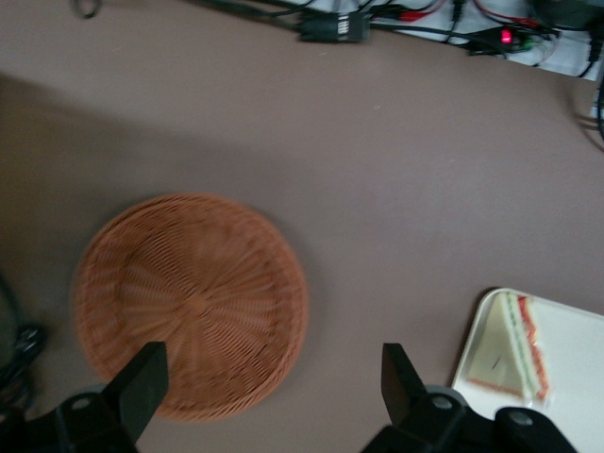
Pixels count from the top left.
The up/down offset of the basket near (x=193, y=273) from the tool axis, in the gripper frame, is 5.8 cm down.
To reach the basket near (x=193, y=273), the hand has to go left.
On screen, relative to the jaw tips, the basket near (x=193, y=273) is higher.
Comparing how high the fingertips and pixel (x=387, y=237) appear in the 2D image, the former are lower.
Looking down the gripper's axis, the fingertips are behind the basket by 32.5 cm.
